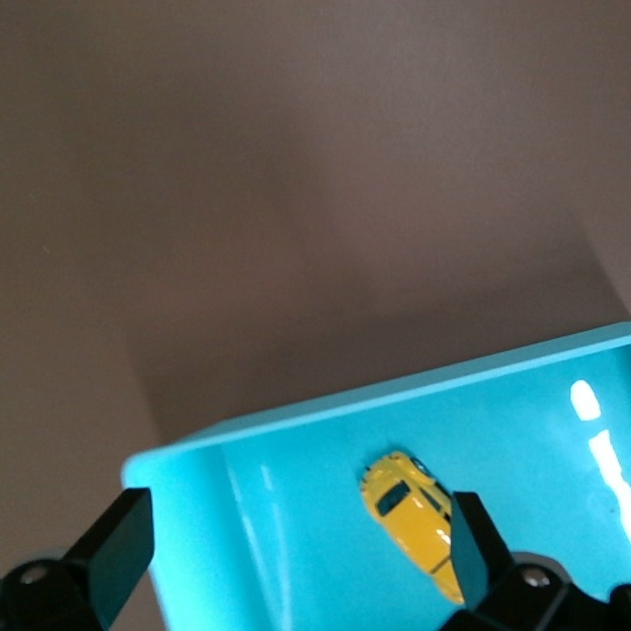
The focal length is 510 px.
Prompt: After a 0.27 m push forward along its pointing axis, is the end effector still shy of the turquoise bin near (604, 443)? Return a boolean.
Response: False

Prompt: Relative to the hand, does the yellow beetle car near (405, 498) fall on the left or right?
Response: Right.

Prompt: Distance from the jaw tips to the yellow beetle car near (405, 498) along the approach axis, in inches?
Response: 5.8 in.

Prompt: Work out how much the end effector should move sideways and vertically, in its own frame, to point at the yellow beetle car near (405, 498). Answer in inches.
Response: Right: 2.1 in and down: 2.8 in.

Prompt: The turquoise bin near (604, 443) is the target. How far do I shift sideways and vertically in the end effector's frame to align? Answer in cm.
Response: Right: 18.5 cm and down: 4.2 cm.

